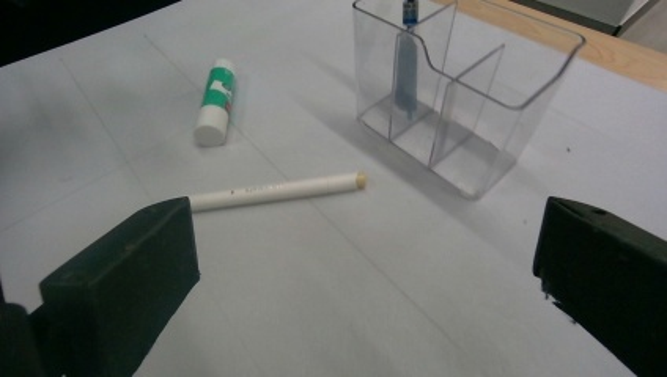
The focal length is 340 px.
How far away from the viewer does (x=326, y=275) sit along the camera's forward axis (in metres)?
0.219

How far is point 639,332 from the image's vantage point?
0.065 metres

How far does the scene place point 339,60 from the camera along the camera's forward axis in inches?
14.15

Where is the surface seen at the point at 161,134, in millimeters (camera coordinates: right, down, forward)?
(-156, -50, 310)

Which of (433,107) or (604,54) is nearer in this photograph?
(433,107)

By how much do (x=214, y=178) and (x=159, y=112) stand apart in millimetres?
112

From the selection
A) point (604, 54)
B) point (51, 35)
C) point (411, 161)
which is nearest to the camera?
point (411, 161)

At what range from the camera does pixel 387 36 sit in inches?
8.43

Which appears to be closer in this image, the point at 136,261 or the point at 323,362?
the point at 136,261

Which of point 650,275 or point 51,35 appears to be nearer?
point 650,275

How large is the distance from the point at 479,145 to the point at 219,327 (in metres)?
0.192

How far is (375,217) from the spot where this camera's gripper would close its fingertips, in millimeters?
132

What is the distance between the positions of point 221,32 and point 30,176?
24.9 cm

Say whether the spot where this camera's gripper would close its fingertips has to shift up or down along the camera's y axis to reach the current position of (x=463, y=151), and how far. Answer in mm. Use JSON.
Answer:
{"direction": "up", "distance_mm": 33}

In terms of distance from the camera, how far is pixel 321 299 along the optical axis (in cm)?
21.0

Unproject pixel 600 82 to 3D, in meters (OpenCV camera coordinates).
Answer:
(0.245, -0.098, 0.310)

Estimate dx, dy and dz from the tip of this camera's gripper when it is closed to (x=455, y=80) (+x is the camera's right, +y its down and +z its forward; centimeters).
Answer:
(6.1, -6.9, 8.0)

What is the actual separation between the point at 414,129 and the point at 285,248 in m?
0.125

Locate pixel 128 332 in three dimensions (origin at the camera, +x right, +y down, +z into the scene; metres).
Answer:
(-0.038, 0.027, 0.063)

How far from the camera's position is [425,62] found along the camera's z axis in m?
0.201

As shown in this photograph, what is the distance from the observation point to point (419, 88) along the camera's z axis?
219 millimetres

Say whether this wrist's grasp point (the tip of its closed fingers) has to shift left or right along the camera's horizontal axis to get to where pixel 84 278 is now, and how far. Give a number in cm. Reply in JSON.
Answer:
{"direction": "left", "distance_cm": 4.9}

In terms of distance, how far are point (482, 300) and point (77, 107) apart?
0.402 metres

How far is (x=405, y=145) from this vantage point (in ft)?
0.885

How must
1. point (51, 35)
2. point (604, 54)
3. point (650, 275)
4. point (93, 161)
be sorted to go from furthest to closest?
point (51, 35), point (604, 54), point (93, 161), point (650, 275)

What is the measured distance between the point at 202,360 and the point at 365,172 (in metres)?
0.167

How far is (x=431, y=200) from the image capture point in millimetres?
247
